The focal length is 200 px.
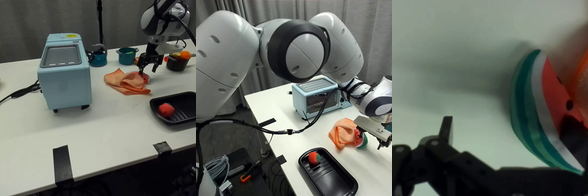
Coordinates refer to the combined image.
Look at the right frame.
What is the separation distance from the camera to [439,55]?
6.52 inches

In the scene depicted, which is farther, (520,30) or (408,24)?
(520,30)

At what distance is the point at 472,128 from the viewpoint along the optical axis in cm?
19.5

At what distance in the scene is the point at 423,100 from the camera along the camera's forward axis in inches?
6.91

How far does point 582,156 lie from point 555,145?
2.2 cm

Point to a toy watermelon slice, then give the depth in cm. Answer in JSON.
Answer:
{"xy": [528, 106], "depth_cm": 15.7}

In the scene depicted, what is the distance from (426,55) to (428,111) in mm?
51

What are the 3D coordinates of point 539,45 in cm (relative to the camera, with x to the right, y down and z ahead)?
(4.3, -4.6, 18.1)

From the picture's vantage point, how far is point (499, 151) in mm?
211

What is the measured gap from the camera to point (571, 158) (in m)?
0.159

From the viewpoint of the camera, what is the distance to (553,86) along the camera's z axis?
15.9cm

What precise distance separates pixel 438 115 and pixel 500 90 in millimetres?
62

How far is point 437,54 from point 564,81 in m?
0.121

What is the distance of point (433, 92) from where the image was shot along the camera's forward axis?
17.5cm

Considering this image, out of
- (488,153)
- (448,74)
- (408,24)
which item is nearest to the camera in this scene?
(408,24)

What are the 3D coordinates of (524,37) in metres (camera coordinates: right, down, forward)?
(0.029, -0.052, 0.176)

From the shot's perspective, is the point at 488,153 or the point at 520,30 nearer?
the point at 520,30

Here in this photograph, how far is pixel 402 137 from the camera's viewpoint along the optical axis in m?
0.183
